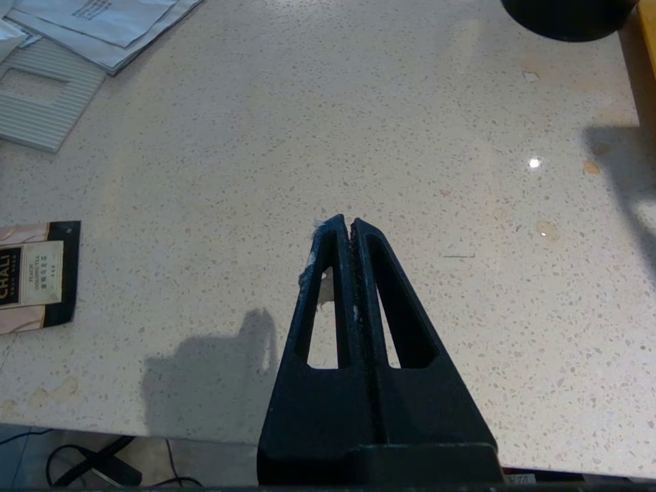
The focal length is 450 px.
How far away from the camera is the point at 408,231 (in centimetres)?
36.3

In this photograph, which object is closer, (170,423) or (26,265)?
(170,423)

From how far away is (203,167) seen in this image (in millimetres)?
381

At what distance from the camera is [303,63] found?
17.14 inches

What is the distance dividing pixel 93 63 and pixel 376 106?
0.892 ft

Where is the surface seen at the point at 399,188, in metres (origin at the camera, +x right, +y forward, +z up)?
(0.059, 0.380, 0.049)

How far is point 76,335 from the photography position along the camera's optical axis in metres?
0.318

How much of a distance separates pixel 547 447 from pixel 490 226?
0.165 metres

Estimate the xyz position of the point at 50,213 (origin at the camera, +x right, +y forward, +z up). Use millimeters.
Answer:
(-230, 357, 27)

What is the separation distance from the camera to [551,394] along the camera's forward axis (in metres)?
0.314

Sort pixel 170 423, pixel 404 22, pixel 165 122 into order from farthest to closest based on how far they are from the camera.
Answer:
pixel 404 22 → pixel 165 122 → pixel 170 423

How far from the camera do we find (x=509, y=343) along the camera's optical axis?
1.078 ft

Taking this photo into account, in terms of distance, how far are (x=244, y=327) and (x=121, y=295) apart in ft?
0.321

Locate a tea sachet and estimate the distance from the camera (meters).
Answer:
[16, 277], 0.332 meters

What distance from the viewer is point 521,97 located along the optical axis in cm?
42.5

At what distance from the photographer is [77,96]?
40.0 cm

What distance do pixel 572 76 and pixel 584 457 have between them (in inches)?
13.28

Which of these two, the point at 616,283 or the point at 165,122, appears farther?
the point at 165,122
